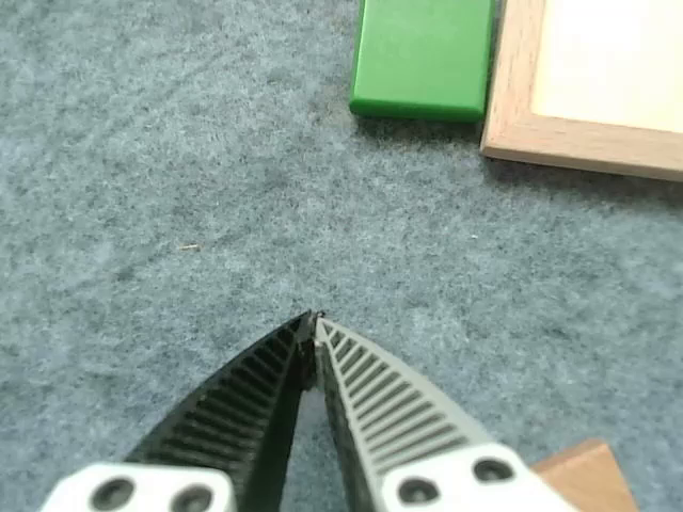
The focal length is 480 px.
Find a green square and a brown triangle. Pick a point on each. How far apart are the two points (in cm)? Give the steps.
Green square: at (424, 56), depth ≈ 12.5 cm
Brown triangle: at (582, 474), depth ≈ 11.3 cm
Gap in the image plane ≈ 10.9 cm
Depth gap = 12.5 − 11.3 = 1.2 cm
Distance = √(gap in the image plane² + depth gap²) = √(10.9² + 1.2²) = 11.0 cm
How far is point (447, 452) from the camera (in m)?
0.078
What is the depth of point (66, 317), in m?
0.139
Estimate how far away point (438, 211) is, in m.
0.131
